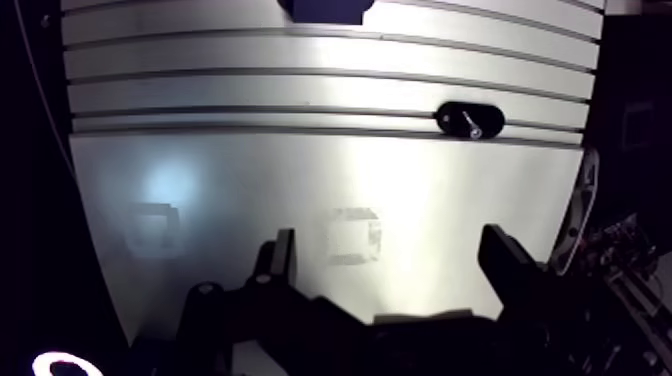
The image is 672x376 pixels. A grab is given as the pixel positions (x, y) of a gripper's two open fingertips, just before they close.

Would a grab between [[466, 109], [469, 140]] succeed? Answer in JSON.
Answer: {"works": true}

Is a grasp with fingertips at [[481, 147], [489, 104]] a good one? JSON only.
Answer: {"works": true}

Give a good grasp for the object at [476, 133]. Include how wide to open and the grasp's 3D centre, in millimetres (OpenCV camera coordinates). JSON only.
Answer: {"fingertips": [[472, 142], [475, 109]], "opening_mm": 48, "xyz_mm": [206, -89, 485]}

